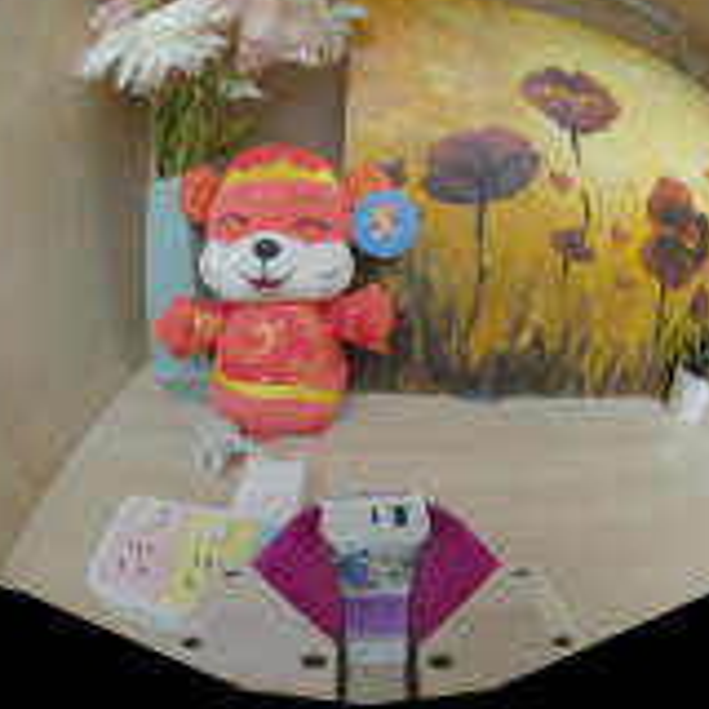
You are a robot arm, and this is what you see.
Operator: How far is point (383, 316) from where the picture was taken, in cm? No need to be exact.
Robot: Approx. 29 centimeters.
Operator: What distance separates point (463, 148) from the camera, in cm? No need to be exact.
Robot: Approx. 28 centimeters.
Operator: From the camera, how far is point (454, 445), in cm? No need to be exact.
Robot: Approx. 30 centimeters.
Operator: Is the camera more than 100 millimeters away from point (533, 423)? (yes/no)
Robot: Yes.
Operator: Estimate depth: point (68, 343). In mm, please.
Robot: Approx. 276 millimeters.
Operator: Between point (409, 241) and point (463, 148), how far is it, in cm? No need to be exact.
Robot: Approx. 10 centimeters.
